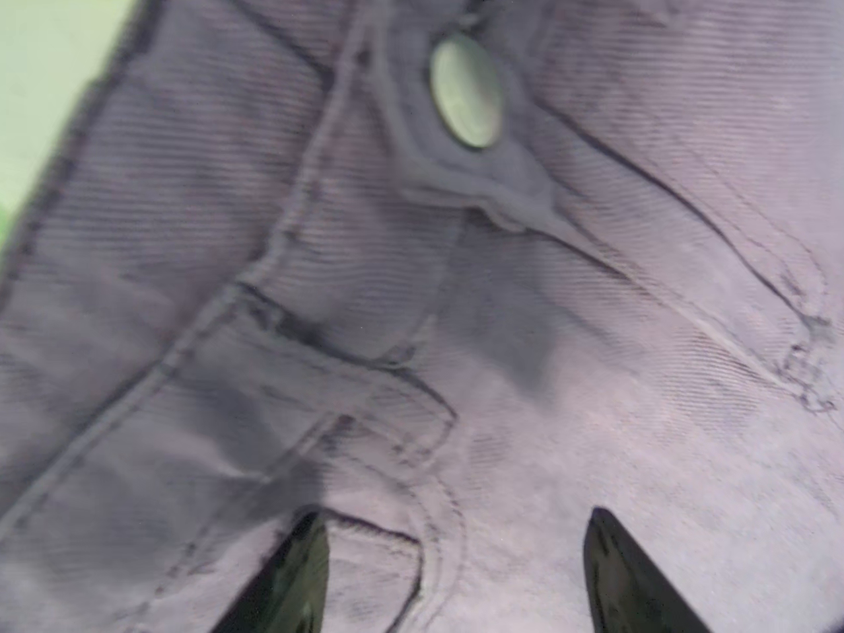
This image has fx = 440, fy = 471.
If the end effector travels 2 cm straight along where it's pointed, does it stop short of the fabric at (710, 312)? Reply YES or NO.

YES.

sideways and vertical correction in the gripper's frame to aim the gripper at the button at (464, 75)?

0.3 cm right, then 7.9 cm up.

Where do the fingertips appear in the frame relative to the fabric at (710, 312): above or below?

Below.

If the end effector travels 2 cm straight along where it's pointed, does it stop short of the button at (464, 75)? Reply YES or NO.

YES.

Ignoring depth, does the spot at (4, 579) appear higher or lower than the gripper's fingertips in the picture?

Lower.

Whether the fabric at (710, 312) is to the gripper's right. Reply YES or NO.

YES.

